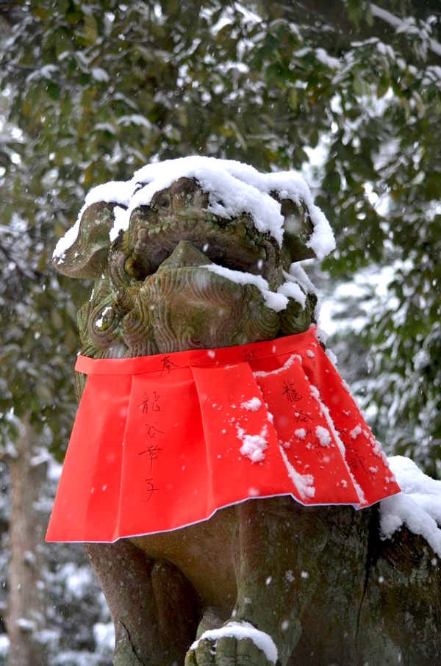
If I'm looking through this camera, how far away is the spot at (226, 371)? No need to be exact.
1.7 m.
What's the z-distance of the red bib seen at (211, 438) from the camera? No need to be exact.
1.6 m.
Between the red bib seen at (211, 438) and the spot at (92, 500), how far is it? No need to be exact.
0.2 m.
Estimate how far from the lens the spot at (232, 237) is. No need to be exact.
1.7 m.
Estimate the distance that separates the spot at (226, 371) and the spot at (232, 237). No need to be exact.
0.2 m.
